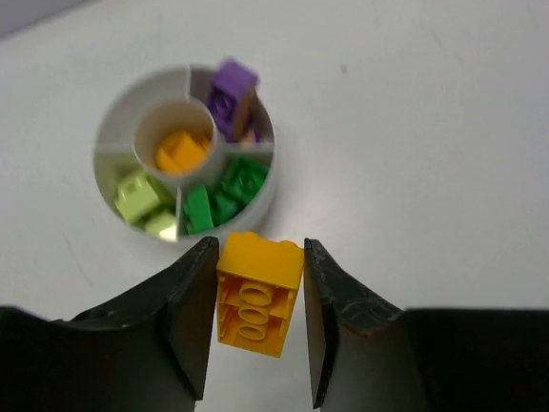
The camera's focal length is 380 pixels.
**Question:** how far between the surface at column 160, row 225 and the surface at column 224, row 273
Answer in inches. Leave out the unit.
**Answer:** 6.7

**Question:** Checking: how far is the surface at column 224, row 273 from my camera right now in inches? Leave out the unit.
**Answer:** 5.5

**Question:** Is the surface at column 160, row 225 less than 20in from the camera? (yes/no)
**Answer:** yes

**Question:** What depth does the camera see the surface at column 192, row 224 at in inches? Leave out the unit.
**Answer:** 11.0

**Question:** Find the real distance, not the image one, between the surface at column 46, row 156 and the surface at column 327, row 134. Answer in inches. Leave out the unit.
**Answer:** 11.9

